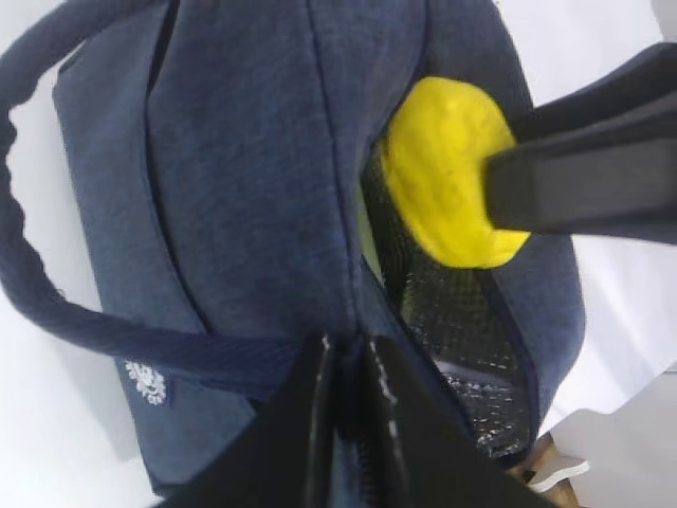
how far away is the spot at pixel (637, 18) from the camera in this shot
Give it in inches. 26 inches
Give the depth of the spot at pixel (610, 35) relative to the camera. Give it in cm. 61 centimeters
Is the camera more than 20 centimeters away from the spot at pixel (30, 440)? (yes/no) yes
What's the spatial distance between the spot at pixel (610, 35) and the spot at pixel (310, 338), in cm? 65 centimeters
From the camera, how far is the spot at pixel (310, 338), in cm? 11 centimeters
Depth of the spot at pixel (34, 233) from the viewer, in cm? 27 centimeters
